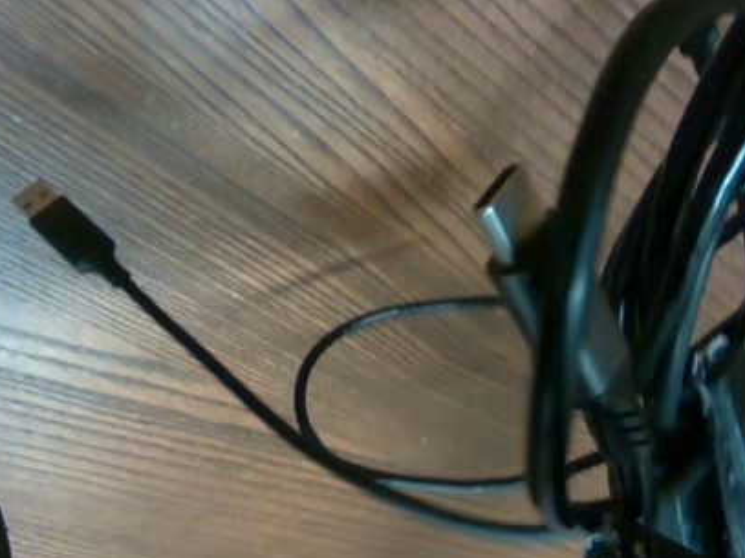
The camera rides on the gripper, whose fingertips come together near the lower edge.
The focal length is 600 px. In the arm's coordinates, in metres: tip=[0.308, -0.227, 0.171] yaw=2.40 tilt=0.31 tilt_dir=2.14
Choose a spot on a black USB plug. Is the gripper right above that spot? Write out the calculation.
Black USB plug: at (64, 225)
Where the gripper would land: (172, 194)
Gap right in the image ≈ -0.043 m
Gap up in the image ≈ -0.009 m
Image right, in the arm's axes = (cos(yaw), sin(yaw)) = (cos(2.40), sin(2.40)) = (-0.737, 0.675)
Image up, in the arm's axes = (-sin(yaw), cos(yaw)) = (-0.675, -0.737)
Move = gap right * image right + gap up * image up = -0.043 * (-0.737, 0.675) + (-0.009) * (-0.675, -0.737) = (0.038, -0.022) m
New position = tip + move = (0.308, -0.227) + (0.038, -0.022) = (0.346, -0.249) m
Distance to move = sqrt(0.038^2 + (-0.022)^2) = 0.044 m
Lined up (within 0.02 m)? 0.044 >= 0.02, so no
